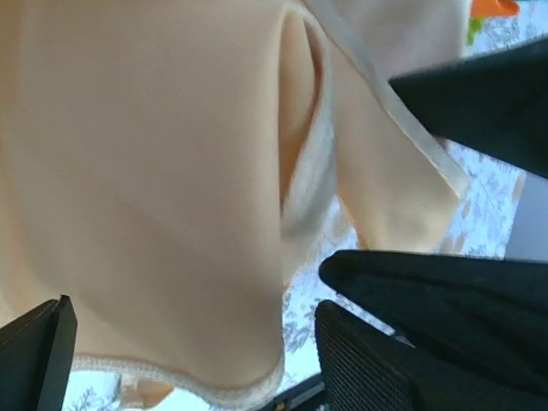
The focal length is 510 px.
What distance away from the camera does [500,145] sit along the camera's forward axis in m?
0.19

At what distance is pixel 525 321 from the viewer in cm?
11.9

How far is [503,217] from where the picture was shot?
670mm

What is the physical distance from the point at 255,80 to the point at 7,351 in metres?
0.07

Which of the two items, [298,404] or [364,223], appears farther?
[298,404]

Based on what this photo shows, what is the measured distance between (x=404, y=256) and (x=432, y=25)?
10.6 cm

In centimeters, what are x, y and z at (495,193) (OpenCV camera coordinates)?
(24.8, -1.2, 61.7)

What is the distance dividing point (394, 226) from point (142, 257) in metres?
0.10

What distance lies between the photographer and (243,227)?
0.11m

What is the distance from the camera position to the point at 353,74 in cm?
15.1

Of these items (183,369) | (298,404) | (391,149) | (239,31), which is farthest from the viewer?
(298,404)

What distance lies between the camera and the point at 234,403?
11.9 centimetres

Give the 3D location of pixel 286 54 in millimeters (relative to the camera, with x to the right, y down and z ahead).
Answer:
(2, -31, 108)

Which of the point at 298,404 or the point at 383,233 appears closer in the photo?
the point at 383,233

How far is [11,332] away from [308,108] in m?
0.08

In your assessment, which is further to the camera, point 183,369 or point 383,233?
point 383,233

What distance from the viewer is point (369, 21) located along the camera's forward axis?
0.628ft

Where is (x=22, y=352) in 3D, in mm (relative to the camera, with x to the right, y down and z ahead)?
(-53, 31, 99)

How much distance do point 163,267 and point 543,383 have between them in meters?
0.09

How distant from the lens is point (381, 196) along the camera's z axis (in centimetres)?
17.1

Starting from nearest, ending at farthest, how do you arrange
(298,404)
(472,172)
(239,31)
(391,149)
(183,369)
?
(239,31) < (183,369) < (391,149) < (298,404) < (472,172)

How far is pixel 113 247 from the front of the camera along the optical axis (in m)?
0.12

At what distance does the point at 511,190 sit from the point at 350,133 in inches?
22.36
